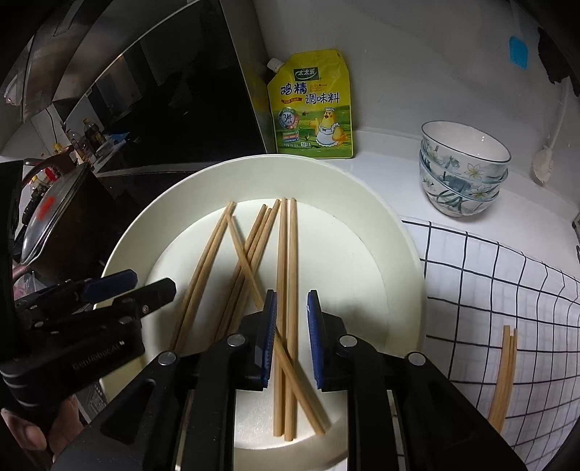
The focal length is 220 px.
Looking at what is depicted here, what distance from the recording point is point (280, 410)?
0.136 meters

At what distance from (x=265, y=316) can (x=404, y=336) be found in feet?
0.309

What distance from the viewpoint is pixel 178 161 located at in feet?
1.330

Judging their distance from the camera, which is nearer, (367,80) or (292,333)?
(292,333)

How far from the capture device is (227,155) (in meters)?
0.355

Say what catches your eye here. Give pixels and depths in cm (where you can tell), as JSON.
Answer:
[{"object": "yellow seasoning pouch", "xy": [314, 109], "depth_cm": 28.9}, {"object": "checked cloth", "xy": [508, 275]}]

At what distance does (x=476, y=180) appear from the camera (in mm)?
161

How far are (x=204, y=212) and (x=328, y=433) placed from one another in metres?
0.270

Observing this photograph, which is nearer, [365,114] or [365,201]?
[365,201]

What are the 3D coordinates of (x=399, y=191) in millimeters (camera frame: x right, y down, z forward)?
(149, -77, 276)

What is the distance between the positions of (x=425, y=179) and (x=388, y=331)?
181 millimetres

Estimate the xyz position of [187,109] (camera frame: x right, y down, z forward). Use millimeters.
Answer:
(-171, -228, 287)

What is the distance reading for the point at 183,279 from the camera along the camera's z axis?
223 millimetres

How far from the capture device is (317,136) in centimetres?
31.2

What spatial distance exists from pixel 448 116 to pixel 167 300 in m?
0.403

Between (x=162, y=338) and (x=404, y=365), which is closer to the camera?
(x=404, y=365)

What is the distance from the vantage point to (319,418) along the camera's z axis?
5.13 inches

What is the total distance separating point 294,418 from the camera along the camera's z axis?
133 millimetres
